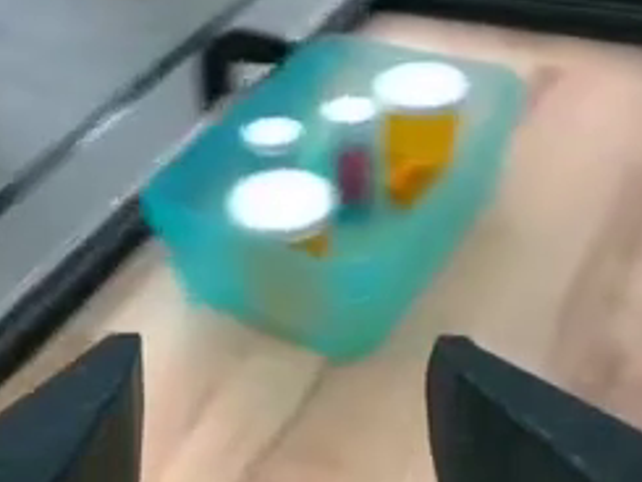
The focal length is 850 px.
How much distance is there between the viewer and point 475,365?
3.84 inches

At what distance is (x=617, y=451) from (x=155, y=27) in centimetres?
265.4

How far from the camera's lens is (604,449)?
77 millimetres

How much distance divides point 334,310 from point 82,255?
149mm

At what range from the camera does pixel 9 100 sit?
2.278 metres

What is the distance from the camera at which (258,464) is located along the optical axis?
0.350 meters

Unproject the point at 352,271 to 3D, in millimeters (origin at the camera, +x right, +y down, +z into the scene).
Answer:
(11, 12, 351)

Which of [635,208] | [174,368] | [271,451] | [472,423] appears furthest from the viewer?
[635,208]

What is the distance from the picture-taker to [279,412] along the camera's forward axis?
37.1 centimetres

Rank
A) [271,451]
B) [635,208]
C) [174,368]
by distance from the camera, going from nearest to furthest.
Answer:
[271,451], [174,368], [635,208]

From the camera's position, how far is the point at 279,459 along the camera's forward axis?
0.352 m

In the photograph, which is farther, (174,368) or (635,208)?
(635,208)

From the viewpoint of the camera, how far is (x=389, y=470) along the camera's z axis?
0.347 meters

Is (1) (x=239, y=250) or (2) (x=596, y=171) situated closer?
(1) (x=239, y=250)

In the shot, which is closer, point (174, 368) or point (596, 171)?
point (174, 368)

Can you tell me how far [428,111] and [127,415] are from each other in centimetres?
36.6

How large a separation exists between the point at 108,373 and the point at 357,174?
0.378 meters

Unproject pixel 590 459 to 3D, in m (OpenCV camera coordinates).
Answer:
(0.022, 0.018, 0.075)

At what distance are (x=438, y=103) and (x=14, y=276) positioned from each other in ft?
4.736

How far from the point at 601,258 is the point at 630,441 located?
1.249 ft

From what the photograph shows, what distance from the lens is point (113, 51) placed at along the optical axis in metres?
2.473

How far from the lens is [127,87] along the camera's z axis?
229.7 centimetres

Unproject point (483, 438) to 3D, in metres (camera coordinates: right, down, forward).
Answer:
(0.016, 0.020, 0.090)
